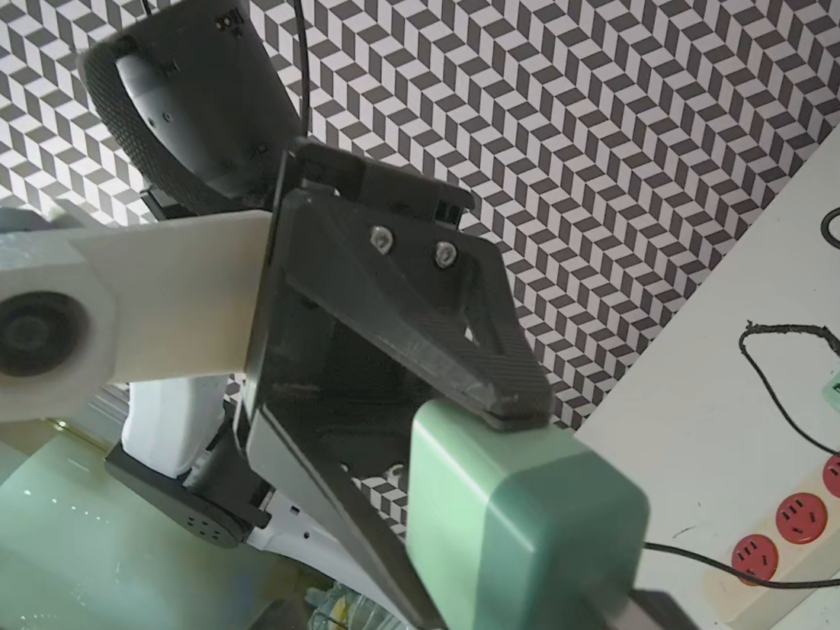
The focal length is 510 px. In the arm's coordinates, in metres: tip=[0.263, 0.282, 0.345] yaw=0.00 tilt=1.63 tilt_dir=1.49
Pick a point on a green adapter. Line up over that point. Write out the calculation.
Green adapter: pixel (527, 520)
Going straight down, the gripper lands at: (438, 613)
Error right in the picture ≈ 0.029 m
Error up in the picture ≈ -0.006 m, after correcting for the viewing angle (in raw pixels, the point is above the landing spot)
Picture right, in the arm's axes = (cos(yaw), sin(yaw)) = (cos(0.00), sin(0.00)) = (1.000, 0.000)
Picture up, in the arm's axes = (-sin(yaw), cos(yaw)) = (0.000, 1.000)
Move = error right · picture right + error up · picture up = 0.029 · (1.000, 0.000) + (-0.006) · (0.000, 1.000) = (0.029, -0.006) m
New position = tip + move = (0.263, 0.282) + (0.029, -0.006) = (0.292, 0.276) m
Distance to move = √(0.029² + (-0.006)²) = 0.030 m
Already lined up (within 0.02 m)? 0.030 ≥ 0.02, so no
